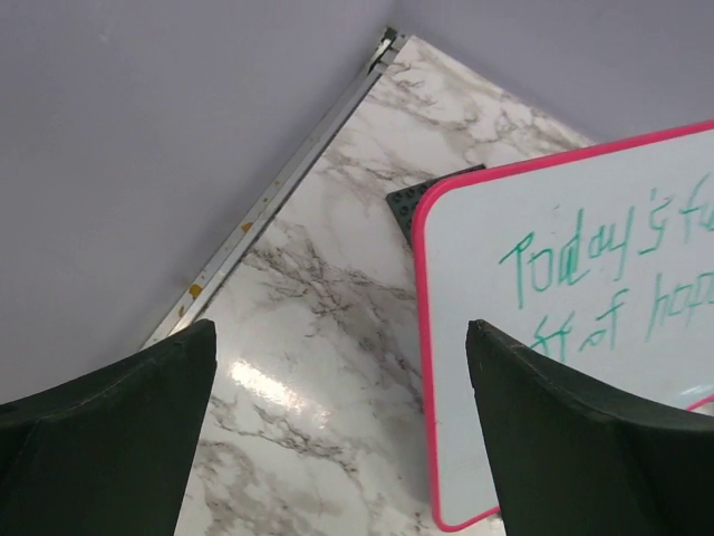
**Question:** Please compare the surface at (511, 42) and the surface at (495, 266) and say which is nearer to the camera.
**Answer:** the surface at (495, 266)

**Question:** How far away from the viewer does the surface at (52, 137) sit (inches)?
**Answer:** 7.0 in

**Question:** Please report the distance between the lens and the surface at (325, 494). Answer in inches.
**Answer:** 14.0 in

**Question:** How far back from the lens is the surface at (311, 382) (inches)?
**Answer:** 15.1 in

